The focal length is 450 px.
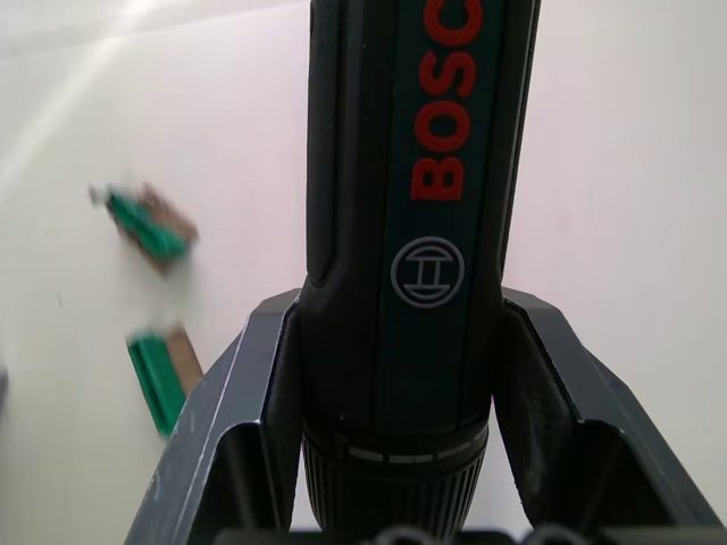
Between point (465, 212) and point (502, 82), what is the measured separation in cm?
1.9

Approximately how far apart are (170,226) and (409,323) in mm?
168

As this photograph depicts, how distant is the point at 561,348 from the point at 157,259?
0.191 metres

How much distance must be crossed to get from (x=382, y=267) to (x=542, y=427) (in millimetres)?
34

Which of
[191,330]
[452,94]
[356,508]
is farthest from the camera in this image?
[191,330]

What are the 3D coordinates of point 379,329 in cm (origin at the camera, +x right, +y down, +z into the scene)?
(0.3, 1.0, 7.0)

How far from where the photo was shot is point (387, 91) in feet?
0.199

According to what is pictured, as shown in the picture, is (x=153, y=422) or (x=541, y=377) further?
(x=153, y=422)

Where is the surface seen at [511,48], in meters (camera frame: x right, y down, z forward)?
(0.020, -0.031, 0.061)

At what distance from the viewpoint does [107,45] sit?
0.239 meters

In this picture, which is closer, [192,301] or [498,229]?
[498,229]

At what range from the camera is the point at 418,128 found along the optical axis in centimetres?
6.1

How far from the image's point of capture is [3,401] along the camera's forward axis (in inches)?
9.08

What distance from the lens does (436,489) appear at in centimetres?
8.2

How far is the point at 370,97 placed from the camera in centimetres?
6.1

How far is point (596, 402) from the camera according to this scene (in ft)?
0.201

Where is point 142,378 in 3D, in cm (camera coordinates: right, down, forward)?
(-9.2, 4.5, 18.3)

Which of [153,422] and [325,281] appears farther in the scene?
[153,422]

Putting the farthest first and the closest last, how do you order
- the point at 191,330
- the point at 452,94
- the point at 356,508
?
1. the point at 191,330
2. the point at 356,508
3. the point at 452,94

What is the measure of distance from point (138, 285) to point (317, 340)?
0.557ft

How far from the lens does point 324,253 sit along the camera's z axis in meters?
0.071

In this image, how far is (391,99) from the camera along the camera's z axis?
6.1cm

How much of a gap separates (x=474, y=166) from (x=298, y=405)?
0.161 ft
